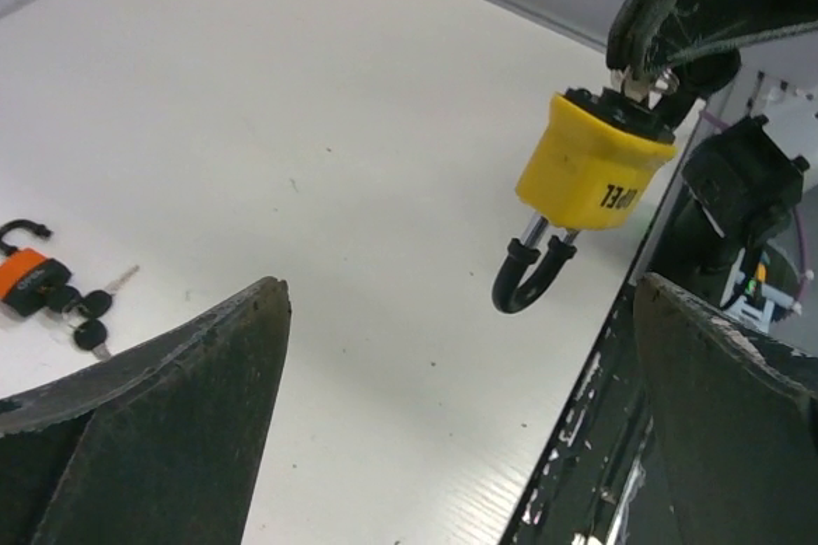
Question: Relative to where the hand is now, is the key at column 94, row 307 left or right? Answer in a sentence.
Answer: It's left for the key at column 94, row 307.

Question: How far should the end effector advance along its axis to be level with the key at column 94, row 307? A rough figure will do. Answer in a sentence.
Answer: That'd be 6in.

